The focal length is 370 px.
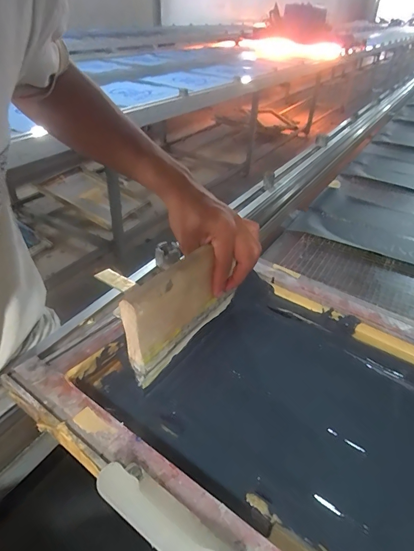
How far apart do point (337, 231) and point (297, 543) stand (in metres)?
0.59

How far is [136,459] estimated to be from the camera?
30.5 cm

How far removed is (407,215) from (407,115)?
1.31 m

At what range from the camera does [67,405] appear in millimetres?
343

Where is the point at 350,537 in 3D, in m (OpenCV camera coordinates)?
(0.115, 0.211, 0.294)

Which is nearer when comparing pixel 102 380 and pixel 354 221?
pixel 102 380

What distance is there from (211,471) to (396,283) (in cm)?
45.7

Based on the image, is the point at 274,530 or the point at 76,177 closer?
the point at 274,530

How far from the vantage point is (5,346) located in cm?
38.2

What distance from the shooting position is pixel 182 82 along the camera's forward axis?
208.6 cm

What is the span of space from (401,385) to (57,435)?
1.241 ft

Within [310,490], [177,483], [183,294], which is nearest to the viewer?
[177,483]

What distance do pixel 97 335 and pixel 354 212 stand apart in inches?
25.88

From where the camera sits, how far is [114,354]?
0.42 m

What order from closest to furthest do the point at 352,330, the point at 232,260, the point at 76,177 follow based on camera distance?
the point at 232,260 < the point at 352,330 < the point at 76,177

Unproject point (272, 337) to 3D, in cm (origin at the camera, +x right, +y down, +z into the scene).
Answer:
(8.8, 8.4, 49.6)

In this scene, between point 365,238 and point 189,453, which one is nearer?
point 189,453

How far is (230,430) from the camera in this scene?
0.37m

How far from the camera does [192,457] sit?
0.34m

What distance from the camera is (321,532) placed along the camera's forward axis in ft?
0.97

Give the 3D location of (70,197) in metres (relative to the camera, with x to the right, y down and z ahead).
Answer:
(-0.876, -0.497, 2.370)

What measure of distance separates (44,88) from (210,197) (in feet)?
0.67

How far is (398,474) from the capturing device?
34.5 centimetres
